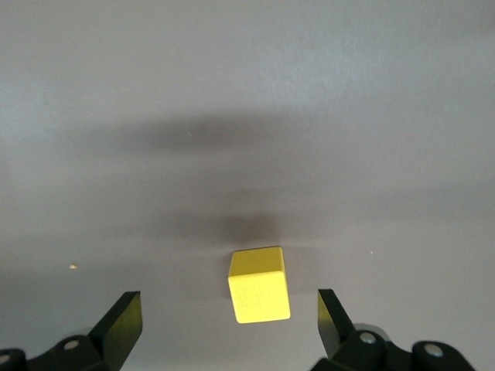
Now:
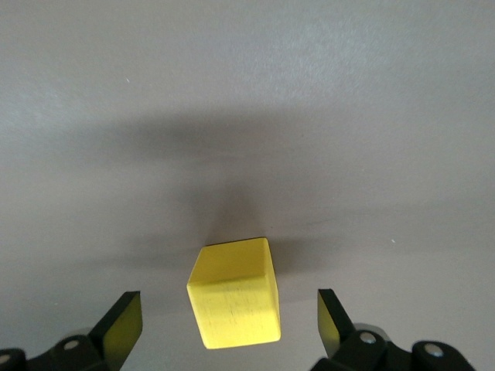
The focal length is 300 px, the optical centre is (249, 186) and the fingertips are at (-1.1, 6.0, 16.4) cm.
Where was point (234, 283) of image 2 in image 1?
[260, 277]
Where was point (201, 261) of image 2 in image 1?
[235, 261]
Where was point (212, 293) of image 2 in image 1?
[245, 284]
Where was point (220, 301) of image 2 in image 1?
[251, 289]
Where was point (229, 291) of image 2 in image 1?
[257, 282]
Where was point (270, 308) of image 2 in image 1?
[284, 294]
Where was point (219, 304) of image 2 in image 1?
[249, 292]
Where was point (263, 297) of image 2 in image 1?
[280, 286]
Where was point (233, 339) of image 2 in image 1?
[258, 316]
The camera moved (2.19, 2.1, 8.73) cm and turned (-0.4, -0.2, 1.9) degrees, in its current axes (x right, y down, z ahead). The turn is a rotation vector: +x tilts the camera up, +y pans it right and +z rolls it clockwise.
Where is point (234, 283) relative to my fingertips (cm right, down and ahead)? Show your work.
Same point in image 1: (260, 277)
Lens distortion: small
Without the rotation = (260, 277) rotated by (0.4, 0.2, -1.9) degrees = (264, 274)
Shift in x = 264 − 234 = 30 px
Pixels from centre = 264 − 249 = 15 px
Depth = (focal length × move right − pixels from centre × move ahead) ÷ shift = (300 × 2.19 − 15 × 8.73) ÷ 30 = (657 − 130.95) ÷ 30 = 526.05 ÷ 30 = 17.5 cm
Right of the camera = (x − centre x) × depth ÷ focal length = (234 − 249) × 17.5 ÷ 300 = -0.9 cm
Down from the camera = (y − centre y) × depth ÷ focal length = (283 − 186) × 17.5 ÷ 300 = 5.7 cm
Offset = (right, down, depth) − fingertips = (-0.9, 5.7, 17.5) − (-1.1, 6.0, 16.4) = (0.2, -0.3, 1.1) cm
Between the fingers? maybe
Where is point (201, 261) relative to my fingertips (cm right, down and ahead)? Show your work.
Same point in image 1: (235, 261)
Lens distortion: small
Without the rotation = (235, 261) rotated by (0.4, 0.2, -1.9) degrees = (239, 259)
Shift in x = 239 − 201 = 38 px
Pixels from centre = 239 − 249 = -10 px
Depth = (focal length × move right − pixels from centre × move ahead) ÷ shift = (300 × 2.19 − (-10) × 8.73) ÷ 38 = (657 − (-87.3)) ÷ 38 = 744.3 ÷ 38 = 19.6 cm
Right of the camera = (x − centre x) × depth ÷ focal length = (201 − 249) × 19.6 ÷ 300 = -3.1 cm
Down from the camera = (y − centre y) × depth ÷ focal length = (261 − 186) × 19.6 ÷ 300 = 4.9 cm
Offset = (right, down, depth) − fingertips = (-3.1, 4.9, 19.6) − (-1.1, 6.0, 16.4) = (-2.0, -1.1, 3.2) cm
Between the fingers? no
